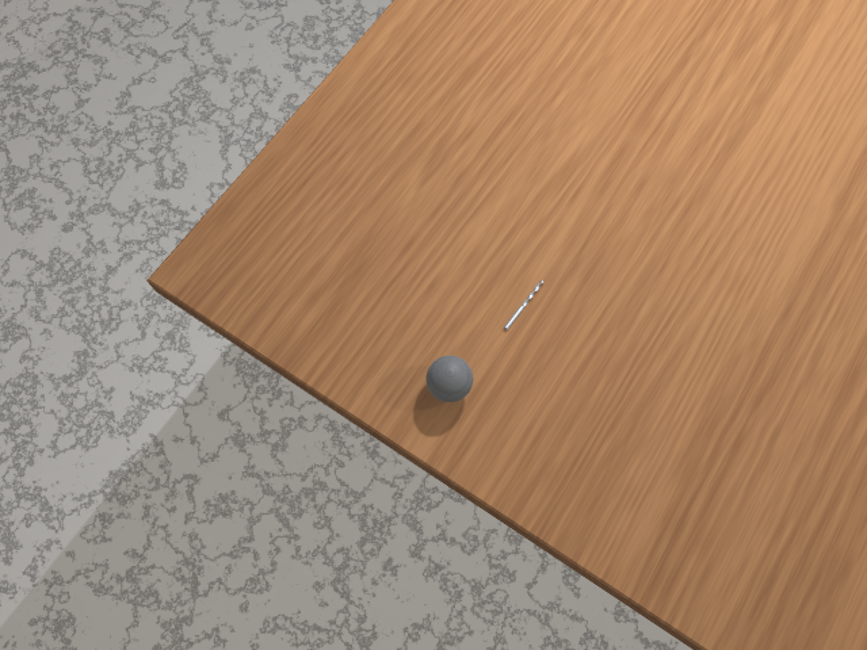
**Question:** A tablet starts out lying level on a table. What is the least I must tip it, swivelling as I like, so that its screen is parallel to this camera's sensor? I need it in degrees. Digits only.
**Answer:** 21

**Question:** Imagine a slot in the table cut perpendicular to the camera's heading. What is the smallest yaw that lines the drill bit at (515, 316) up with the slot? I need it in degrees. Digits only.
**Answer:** 53

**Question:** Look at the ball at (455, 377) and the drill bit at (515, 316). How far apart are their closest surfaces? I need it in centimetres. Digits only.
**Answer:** 5.5

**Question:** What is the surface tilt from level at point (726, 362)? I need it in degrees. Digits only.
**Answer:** 0

